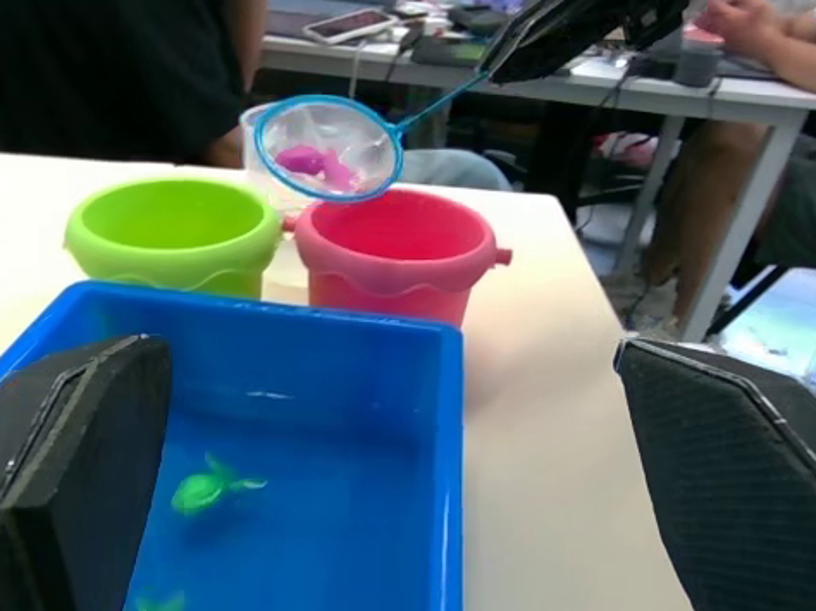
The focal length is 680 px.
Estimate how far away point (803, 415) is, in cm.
6.8
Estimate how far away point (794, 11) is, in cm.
136.5
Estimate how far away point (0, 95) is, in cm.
87.2
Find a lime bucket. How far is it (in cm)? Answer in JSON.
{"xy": [190, 234], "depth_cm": 43.9}
